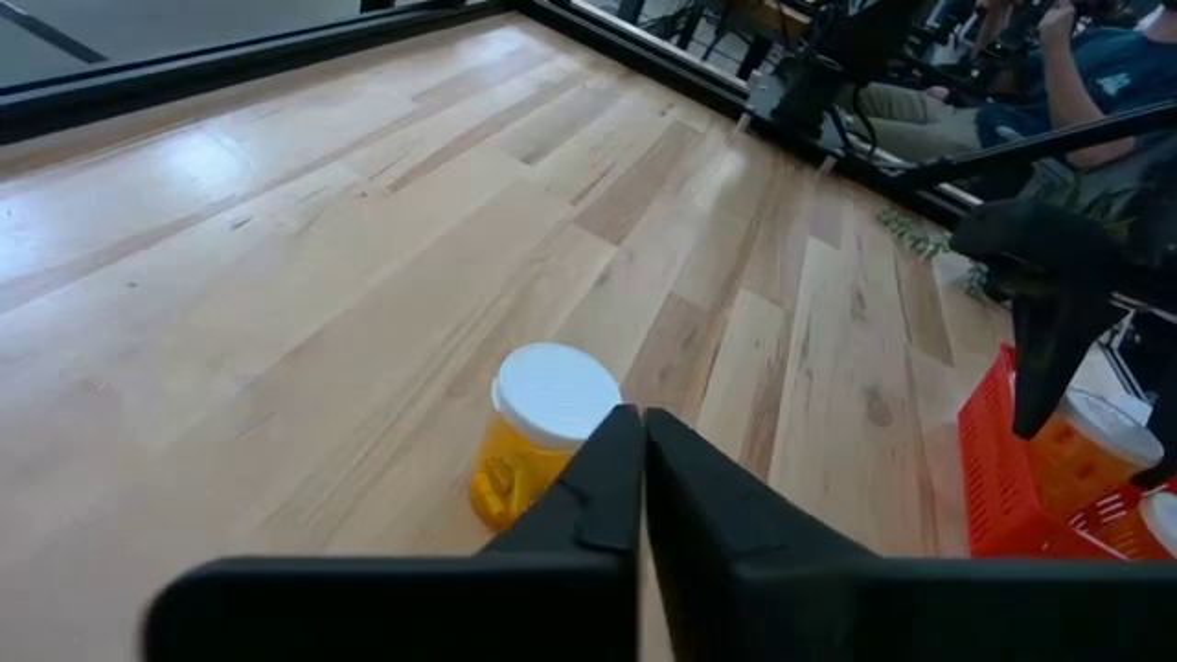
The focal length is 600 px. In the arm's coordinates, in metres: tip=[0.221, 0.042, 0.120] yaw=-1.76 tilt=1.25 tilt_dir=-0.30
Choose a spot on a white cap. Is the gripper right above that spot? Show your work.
White cap: pixel (554, 392)
Spot straight below the gripper: below the picture
Error right in the picture ≈ -0.003 m
Error up in the picture ≈ 0.072 m
Picture right, in the arm's axes = (cos(yaw), sin(yaw)) = (cos(-1.76), sin(-1.76)) = (-0.188, -0.982)
Picture up, in the arm's axes = (-sin(yaw), cos(yaw)) = (0.982, -0.188)
Move = error right * picture right + error up * picture up = -0.003 * (-0.188, -0.982) + 0.072 * (0.982, -0.188) = (0.071, -0.011) m
New position = tip + move = (0.221, 0.042) + (0.071, -0.011) = (0.292, 0.031) m
Distance to move = sqrt(0.071^2 + (-0.011)^2) = 0.072 m
Lined up (within 0.02 m)? 0.072 >= 0.02, so no
